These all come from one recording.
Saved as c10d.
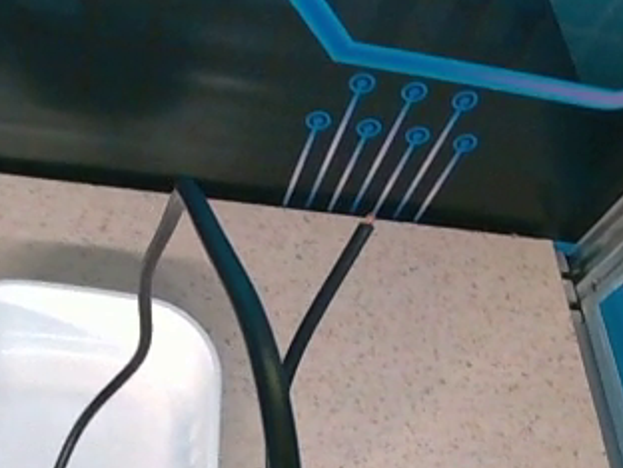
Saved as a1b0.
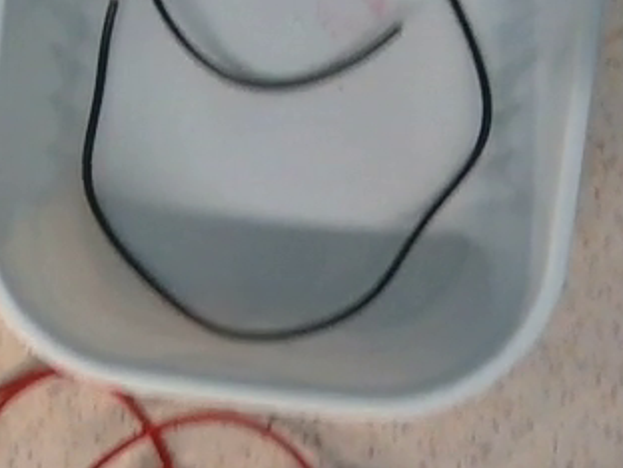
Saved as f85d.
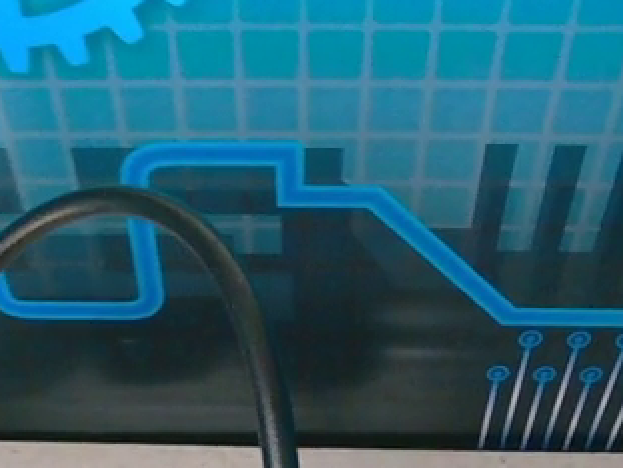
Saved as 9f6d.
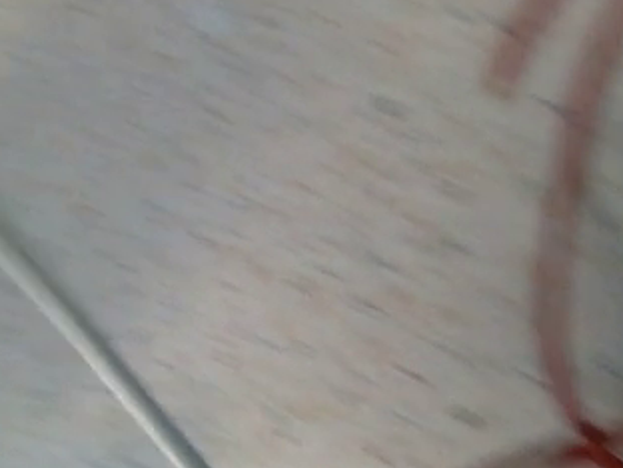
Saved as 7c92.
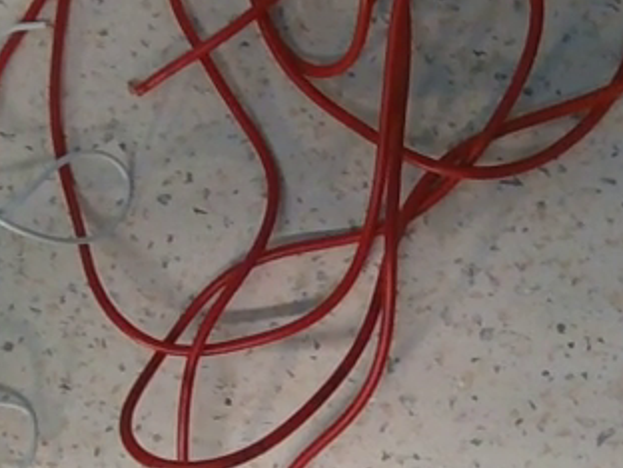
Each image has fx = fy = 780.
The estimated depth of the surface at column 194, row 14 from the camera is 228 mm.
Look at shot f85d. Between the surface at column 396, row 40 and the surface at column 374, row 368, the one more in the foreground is the surface at column 396, row 40.
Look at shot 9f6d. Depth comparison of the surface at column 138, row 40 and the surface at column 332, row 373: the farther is the surface at column 138, row 40.
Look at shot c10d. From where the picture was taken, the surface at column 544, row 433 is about 553 mm away.
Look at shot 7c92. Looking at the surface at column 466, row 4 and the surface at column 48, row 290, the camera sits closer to the surface at column 466, row 4.
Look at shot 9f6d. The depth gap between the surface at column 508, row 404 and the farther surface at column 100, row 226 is 87 mm.
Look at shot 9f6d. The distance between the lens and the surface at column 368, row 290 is 182 mm.
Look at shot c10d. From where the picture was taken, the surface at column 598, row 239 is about 661 mm away.
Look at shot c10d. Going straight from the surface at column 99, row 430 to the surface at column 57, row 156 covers 203 mm.
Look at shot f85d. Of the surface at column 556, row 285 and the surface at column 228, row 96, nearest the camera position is the surface at column 228, row 96.
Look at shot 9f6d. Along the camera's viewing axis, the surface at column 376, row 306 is 180 mm out.
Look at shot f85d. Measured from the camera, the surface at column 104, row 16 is 446 mm away.
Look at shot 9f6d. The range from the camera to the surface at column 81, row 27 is 270 mm.
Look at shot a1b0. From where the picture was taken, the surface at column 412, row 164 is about 274 mm away.
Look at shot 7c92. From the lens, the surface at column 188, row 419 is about 203 mm away.
